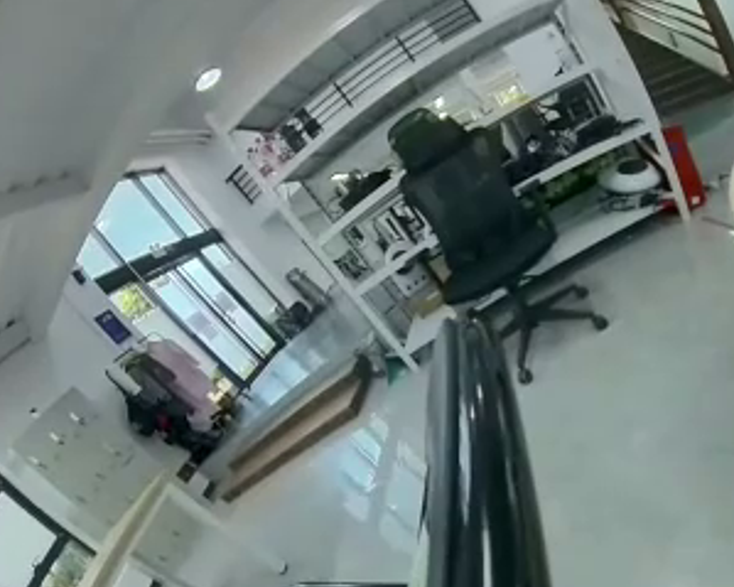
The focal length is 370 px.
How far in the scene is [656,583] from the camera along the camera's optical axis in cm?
45.0

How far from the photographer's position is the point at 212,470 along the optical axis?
3824mm

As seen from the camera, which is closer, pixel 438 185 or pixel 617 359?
pixel 617 359

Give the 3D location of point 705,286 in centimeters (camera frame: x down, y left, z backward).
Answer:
(-14.7, -134.0, -116.8)

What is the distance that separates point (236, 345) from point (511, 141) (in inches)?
225.14

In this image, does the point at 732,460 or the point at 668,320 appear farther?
the point at 668,320

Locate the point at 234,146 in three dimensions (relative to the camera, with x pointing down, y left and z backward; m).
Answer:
(-0.845, 0.756, -2.261)

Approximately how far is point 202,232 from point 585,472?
826.4 cm

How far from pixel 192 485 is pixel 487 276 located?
4.011 meters

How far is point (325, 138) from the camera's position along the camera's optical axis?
2.144 metres

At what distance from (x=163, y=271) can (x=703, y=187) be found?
23.099ft

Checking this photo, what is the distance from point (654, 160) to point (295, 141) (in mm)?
2043

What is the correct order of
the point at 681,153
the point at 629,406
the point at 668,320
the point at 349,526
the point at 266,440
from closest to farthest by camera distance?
1. the point at 629,406
2. the point at 668,320
3. the point at 349,526
4. the point at 681,153
5. the point at 266,440

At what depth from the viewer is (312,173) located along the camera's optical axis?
2.655 meters

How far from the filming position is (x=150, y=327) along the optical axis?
18.306ft

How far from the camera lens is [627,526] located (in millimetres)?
617

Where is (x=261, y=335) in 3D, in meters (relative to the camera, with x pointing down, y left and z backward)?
(0.713, 1.985, -7.290)

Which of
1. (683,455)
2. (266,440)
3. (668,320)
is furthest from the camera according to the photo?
(266,440)

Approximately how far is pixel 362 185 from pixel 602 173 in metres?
1.424

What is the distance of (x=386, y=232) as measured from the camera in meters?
2.933

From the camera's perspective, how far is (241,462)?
3.321 meters

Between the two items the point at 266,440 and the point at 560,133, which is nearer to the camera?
the point at 560,133

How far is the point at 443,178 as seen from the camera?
1893 mm
